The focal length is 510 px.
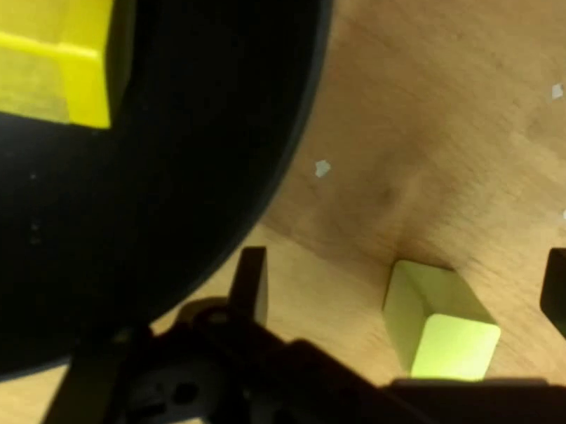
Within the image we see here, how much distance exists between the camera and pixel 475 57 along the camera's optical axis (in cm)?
15.7

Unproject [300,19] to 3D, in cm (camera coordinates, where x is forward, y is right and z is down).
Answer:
(9.1, 0.3, -3.4)

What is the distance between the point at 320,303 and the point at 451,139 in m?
0.078

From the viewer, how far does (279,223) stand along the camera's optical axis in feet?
0.591

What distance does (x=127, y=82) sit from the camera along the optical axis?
142mm

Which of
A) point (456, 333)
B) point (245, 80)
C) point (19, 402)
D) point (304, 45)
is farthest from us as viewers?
point (19, 402)

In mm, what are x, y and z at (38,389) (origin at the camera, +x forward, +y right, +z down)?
(207, -95, 69)

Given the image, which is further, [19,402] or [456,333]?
[19,402]

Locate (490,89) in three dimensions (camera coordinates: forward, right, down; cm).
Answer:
(16.2, 6.7, -3.9)

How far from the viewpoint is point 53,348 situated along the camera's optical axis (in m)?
0.115

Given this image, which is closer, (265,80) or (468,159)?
(265,80)

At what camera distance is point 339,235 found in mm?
184

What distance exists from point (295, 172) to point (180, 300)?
0.240 feet

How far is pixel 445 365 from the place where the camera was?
0.171m

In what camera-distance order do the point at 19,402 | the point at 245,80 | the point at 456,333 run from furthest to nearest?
the point at 19,402 > the point at 456,333 > the point at 245,80

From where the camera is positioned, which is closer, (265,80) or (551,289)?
(265,80)

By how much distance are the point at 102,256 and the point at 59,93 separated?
0.039 meters

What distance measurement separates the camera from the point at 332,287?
195 millimetres

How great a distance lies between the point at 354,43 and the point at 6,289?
11.4 centimetres

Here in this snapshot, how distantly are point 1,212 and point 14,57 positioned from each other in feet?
0.176

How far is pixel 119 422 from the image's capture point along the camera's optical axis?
8.6 cm

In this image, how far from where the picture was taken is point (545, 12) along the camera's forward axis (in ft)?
0.497

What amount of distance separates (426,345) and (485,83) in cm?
8.7
